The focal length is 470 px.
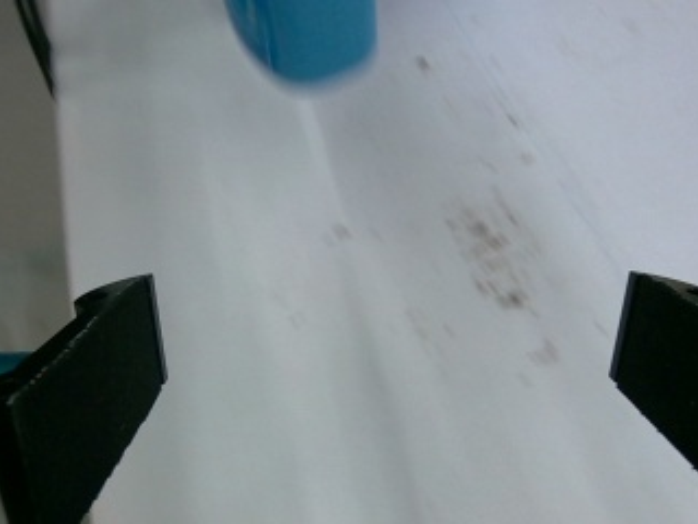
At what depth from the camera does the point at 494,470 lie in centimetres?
22.6

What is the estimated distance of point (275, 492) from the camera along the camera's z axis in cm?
22.3

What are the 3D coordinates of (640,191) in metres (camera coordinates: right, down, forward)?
(0.174, -0.042, 0.287)

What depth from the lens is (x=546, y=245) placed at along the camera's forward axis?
0.897 ft

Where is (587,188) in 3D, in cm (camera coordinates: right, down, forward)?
(14.3, -4.4, 28.8)

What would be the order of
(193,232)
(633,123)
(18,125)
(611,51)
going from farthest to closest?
(18,125) > (611,51) > (633,123) > (193,232)

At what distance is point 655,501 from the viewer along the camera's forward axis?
219mm

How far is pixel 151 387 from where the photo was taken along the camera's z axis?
95 millimetres

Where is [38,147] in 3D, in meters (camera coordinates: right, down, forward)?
(-0.764, -0.281, 1.130)

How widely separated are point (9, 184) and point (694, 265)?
4.279ft

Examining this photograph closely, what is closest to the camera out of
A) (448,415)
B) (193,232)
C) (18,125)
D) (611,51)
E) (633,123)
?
(448,415)

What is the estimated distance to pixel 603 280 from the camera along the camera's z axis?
0.866ft

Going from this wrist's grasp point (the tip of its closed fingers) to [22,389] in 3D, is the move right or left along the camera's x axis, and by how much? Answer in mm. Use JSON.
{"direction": "left", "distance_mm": 46}

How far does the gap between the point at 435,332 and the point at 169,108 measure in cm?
23.4

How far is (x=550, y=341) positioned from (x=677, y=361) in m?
0.18

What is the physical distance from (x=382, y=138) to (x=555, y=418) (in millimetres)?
190

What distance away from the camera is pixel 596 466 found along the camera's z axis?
22.6 cm

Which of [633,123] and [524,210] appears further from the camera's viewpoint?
[633,123]

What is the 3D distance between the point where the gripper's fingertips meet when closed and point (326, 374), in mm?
143

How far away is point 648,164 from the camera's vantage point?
29.4 cm

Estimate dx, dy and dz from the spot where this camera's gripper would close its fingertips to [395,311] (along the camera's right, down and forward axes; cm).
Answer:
(2.0, 1.8, 14.7)

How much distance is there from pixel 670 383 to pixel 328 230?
213mm

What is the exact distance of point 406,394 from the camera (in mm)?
241

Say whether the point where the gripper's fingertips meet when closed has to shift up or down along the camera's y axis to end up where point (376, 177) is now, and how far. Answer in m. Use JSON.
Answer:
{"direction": "up", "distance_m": 0.061}

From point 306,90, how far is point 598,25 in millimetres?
216

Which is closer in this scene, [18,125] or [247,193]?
[247,193]

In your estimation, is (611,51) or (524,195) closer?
(524,195)
